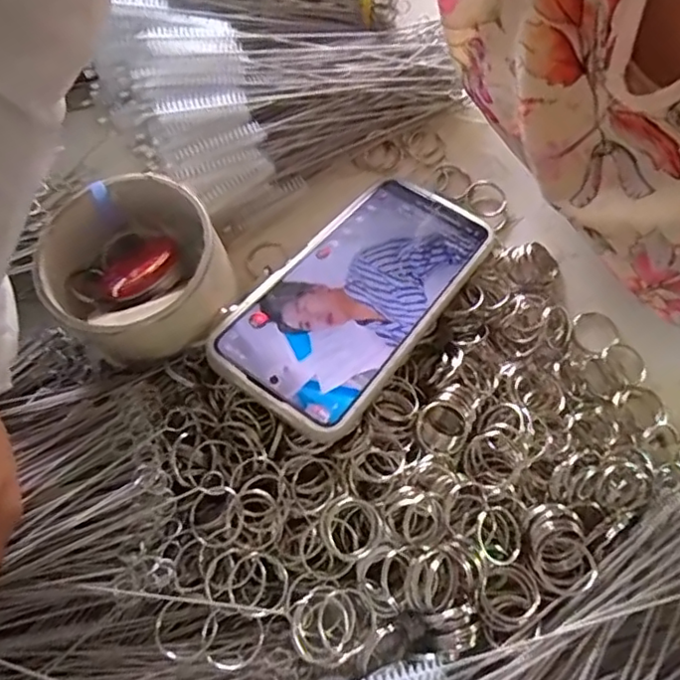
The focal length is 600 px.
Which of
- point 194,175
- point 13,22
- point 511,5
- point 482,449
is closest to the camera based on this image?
point 13,22

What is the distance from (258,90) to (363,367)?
17.7cm

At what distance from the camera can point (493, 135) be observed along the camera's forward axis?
0.37m

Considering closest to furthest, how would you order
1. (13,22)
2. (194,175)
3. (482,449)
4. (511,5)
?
(13,22) → (511,5) → (482,449) → (194,175)

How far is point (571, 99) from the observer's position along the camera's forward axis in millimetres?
240

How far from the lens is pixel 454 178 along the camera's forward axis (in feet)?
1.21

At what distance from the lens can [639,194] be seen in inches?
9.39

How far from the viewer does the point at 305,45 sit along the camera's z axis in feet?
1.18

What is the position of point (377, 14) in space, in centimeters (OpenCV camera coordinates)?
(2.5, -21.4, 38.0)

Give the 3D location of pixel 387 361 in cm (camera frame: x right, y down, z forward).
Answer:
(2.3, 0.9, 28.6)

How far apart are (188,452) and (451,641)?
13.9 cm

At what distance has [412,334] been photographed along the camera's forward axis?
0.970ft

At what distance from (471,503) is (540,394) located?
2.61 inches

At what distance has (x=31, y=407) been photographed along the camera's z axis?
286 mm

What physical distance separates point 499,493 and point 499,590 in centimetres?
4.2

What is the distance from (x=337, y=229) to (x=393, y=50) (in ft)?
0.45

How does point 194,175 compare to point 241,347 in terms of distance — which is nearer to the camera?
point 241,347

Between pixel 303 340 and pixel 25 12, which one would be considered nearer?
pixel 25 12

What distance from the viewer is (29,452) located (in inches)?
10.09

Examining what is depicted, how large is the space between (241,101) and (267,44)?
47mm

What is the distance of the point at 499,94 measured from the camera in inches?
11.04

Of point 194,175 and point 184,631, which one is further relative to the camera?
point 194,175

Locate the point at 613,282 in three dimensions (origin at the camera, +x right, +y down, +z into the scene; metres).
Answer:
(0.159, -0.034, 0.343)
